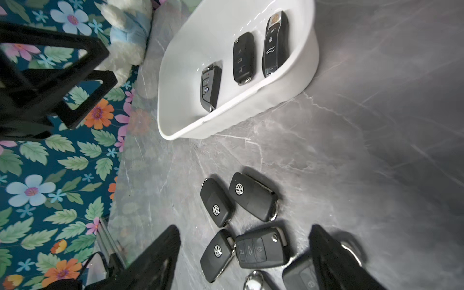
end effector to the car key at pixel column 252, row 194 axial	3.1in
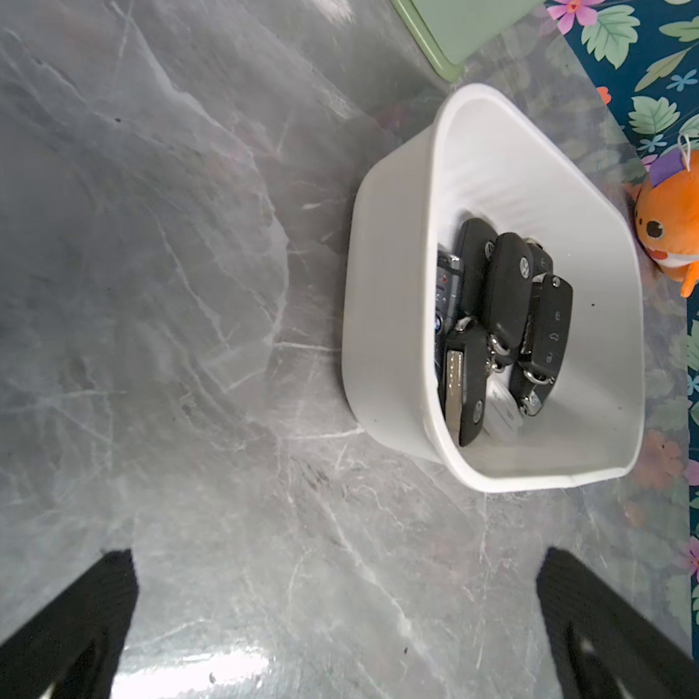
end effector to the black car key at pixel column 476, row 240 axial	7.7in
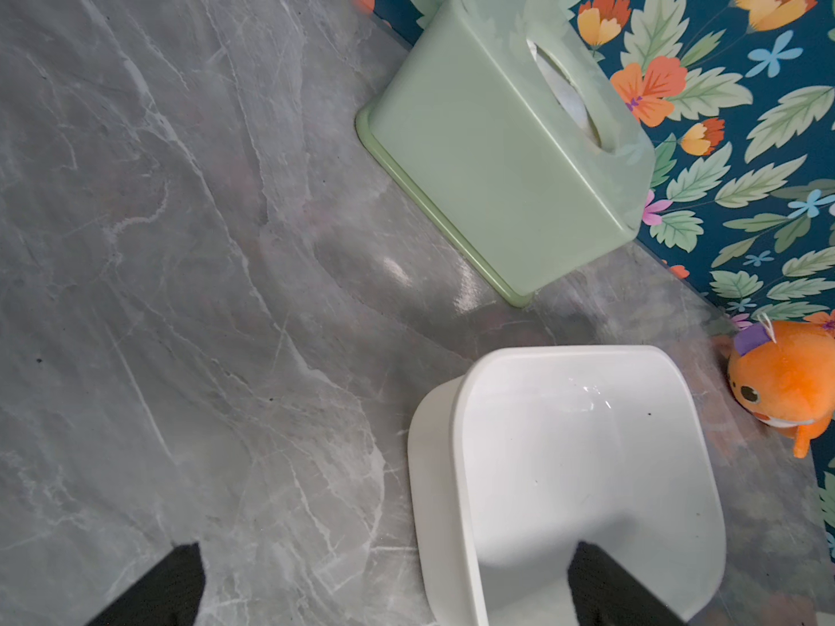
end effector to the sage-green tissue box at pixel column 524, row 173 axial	7.8in
